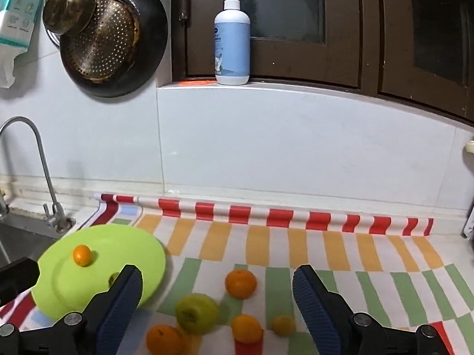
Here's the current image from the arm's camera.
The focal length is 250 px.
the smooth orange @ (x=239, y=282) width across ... 4.1 centimetres.
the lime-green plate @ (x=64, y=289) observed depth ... 30.7 centimetres.
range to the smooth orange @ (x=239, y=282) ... 30.8 centimetres.
